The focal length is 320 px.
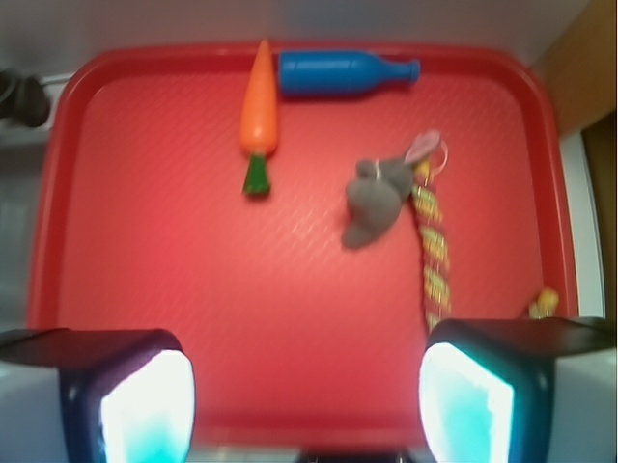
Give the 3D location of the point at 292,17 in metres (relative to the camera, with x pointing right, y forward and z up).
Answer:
(-0.001, 0.247, 0.175)

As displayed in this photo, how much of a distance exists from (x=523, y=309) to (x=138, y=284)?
0.301m

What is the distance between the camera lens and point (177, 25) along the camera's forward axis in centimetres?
25.1

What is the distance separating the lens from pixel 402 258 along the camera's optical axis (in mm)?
245

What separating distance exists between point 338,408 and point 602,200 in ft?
0.920

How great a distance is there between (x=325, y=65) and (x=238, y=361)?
0.237m

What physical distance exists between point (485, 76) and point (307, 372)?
0.289 metres

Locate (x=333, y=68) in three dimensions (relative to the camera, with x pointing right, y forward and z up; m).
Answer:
(0.031, 0.246, 0.132)

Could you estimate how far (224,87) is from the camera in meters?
0.269

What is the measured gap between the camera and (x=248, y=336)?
0.779ft

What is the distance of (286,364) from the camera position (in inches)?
9.21

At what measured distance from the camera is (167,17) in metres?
0.244

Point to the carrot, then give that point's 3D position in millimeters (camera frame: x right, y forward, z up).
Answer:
(260,106), at (-26, 250, 103)

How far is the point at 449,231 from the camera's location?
24.7 centimetres

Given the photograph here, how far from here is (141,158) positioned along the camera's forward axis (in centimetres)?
26.0
